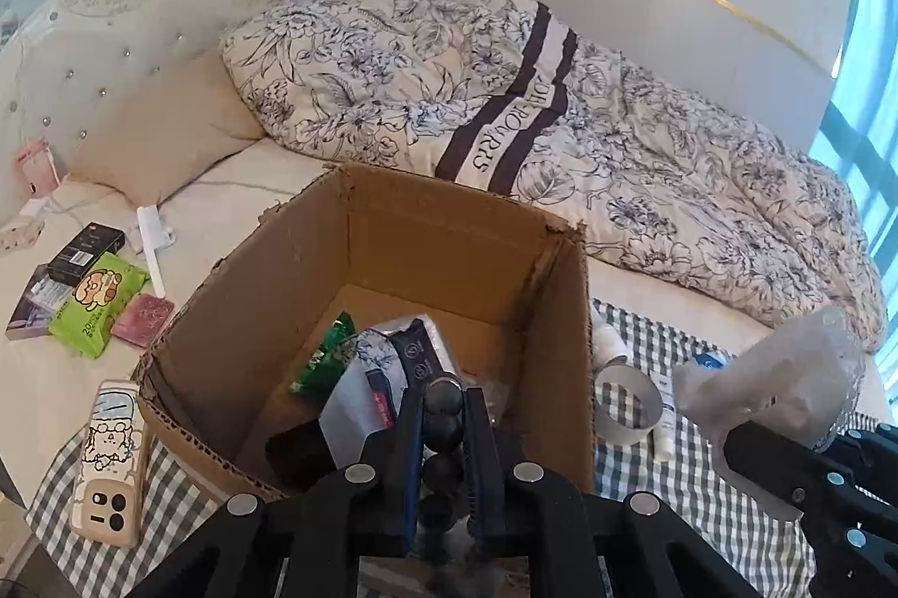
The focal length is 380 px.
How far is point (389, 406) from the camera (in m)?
0.234
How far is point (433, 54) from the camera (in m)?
0.676
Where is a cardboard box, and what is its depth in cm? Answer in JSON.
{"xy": [370, 243], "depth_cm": 37.2}
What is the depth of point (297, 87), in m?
0.604
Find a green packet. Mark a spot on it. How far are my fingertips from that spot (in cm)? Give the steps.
Where the fingertips would meet: at (440, 402), depth ≈ 13.1 cm
Green packet: at (325, 366), depth ≈ 31.4 cm
Ahead = object depth - fingertip depth = 31.4 - 13.1 = 18.3 cm
Right of the fingertips ≈ -9.8 cm
Down from the fingertips ≈ 2.0 cm
Straight-line distance = √(ahead² + right² + down²) = √(18.3² + (-9.8)² + 2.0²) = 20.9 cm
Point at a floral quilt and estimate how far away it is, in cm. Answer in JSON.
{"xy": [463, 83], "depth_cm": 68.4}
